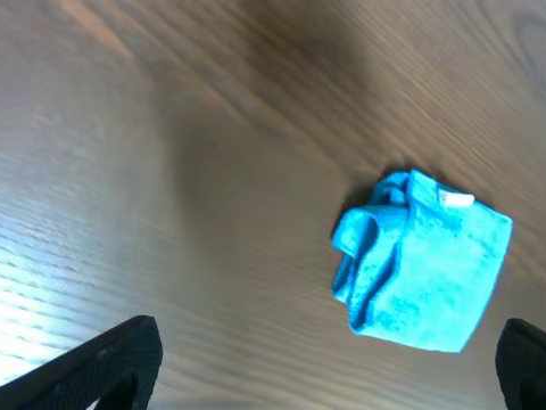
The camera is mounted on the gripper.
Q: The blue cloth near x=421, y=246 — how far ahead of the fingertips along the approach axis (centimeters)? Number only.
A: 16.9
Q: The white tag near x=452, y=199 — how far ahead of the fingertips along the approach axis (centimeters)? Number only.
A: 20.8
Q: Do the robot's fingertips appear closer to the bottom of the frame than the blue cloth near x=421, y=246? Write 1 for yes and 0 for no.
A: 1
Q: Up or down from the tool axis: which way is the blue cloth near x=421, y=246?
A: down
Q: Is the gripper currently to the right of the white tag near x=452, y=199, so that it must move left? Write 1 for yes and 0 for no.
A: 0
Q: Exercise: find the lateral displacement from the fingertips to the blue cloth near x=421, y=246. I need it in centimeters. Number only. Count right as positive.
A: 7.4
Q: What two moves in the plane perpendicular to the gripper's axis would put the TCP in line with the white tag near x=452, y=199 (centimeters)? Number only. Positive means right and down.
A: 10.6, 5.9
